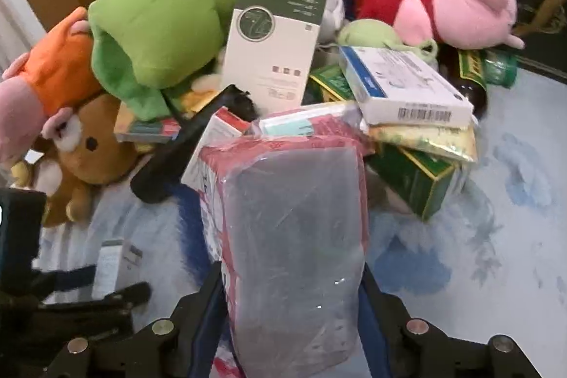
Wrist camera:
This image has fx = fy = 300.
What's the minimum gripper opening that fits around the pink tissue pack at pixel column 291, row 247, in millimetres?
roughly 50 millimetres
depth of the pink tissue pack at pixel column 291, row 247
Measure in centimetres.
roughly 9.4 centimetres
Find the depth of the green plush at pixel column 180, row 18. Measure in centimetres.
roughly 20.7 centimetres
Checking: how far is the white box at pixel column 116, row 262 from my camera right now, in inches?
roughly 8.7 inches
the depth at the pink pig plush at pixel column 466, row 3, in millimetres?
roughly 193 millimetres
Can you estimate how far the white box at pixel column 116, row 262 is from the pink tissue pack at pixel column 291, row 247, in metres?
roughly 0.201 metres
